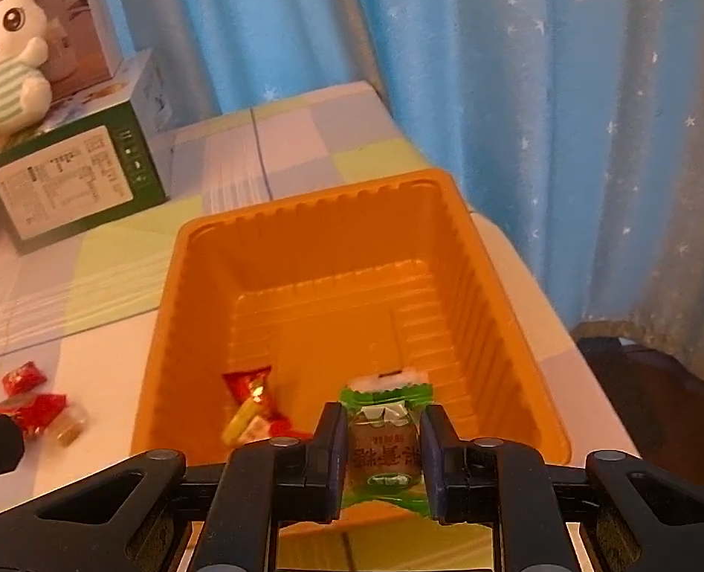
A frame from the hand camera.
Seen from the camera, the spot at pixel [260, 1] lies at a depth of 30.8 inches.
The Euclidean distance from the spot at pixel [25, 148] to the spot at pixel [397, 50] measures 21.4 inches.
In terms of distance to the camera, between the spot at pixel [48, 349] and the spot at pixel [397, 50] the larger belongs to the spot at pixel [397, 50].
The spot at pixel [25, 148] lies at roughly 20.1 inches from the camera.
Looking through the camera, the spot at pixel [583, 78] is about 31.1 inches away.
